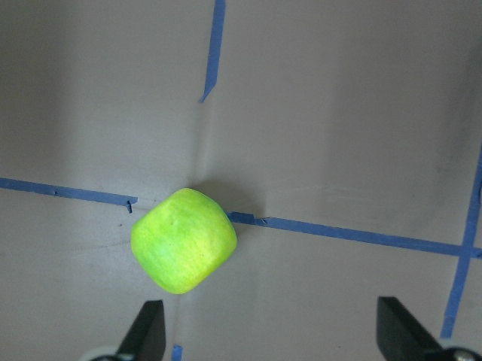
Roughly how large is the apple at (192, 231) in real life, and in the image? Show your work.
True size ≈ 7.6 cm
Opposite edges: (145, 271), (221, 208)
Size in pixels = sqrt((221 - 145)^2 + (271 - 208)^2) = 99 px
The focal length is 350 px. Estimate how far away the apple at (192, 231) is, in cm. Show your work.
Distance from the camera = focal length * true size / size in pixels = 350 * 7.6 / 99 = 26.9 cm
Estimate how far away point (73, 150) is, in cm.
32.8
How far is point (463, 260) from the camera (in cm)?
30.9
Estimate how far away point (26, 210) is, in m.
0.340
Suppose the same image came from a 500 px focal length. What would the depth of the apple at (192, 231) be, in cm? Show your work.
Distance from the camera = focal length * true size / size in pixels = 500 * 7.6 / 99 = 38.4 cm
